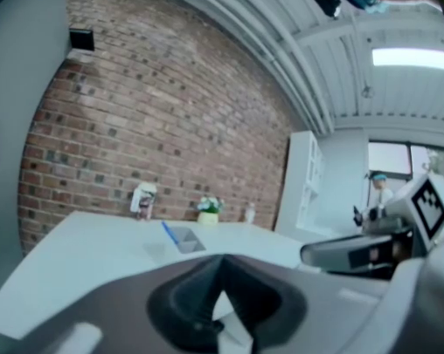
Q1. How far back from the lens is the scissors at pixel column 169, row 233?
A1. 0.301 meters

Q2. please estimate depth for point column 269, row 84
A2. 1.363 meters

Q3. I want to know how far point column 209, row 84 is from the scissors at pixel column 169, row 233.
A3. 0.976 meters

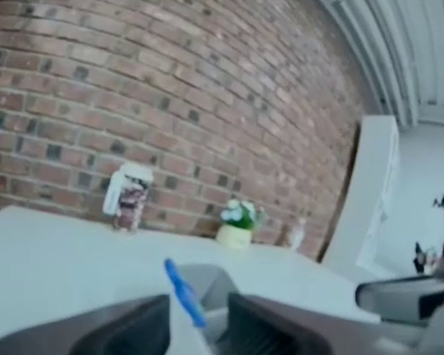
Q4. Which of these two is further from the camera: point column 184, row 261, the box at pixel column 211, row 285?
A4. Point column 184, row 261

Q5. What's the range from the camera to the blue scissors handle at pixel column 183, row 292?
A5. 0.120 meters

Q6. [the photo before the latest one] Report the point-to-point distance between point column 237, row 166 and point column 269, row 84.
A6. 1.143 meters

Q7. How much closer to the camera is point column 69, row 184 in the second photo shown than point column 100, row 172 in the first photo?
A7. 0.114 meters

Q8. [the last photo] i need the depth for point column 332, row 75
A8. 1.058 meters

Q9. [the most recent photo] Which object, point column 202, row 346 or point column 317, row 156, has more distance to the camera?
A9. Point column 317, row 156

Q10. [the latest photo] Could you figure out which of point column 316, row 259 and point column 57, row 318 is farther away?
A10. Point column 316, row 259

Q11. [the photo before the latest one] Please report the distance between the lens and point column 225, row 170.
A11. 0.974 meters

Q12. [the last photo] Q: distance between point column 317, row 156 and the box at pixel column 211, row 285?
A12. 1.023 meters

